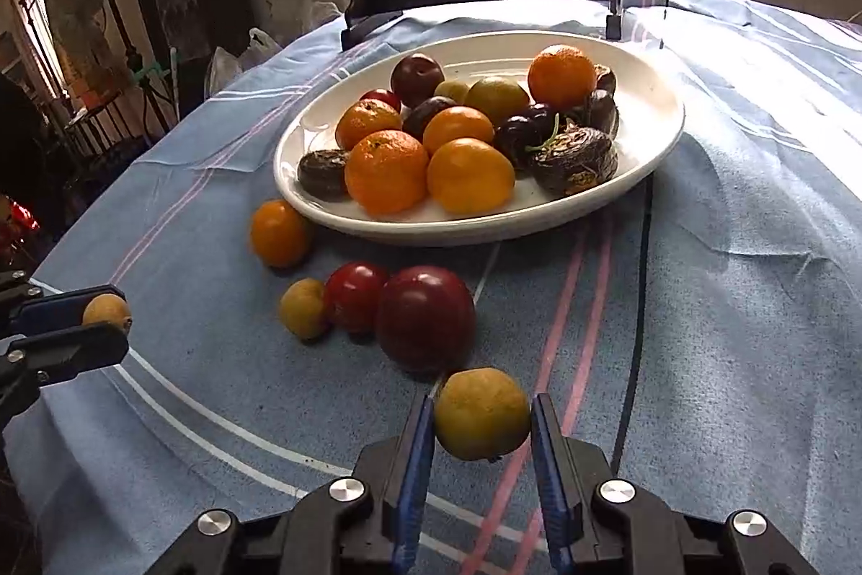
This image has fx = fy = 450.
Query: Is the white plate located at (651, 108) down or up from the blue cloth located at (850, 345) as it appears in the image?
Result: up
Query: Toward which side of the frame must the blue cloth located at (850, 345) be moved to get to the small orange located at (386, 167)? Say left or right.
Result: left
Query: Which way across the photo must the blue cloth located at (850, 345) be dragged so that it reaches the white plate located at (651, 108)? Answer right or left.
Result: left
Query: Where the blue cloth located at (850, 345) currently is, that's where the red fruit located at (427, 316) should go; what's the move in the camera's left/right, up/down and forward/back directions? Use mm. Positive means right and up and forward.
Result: 171, -14, -14
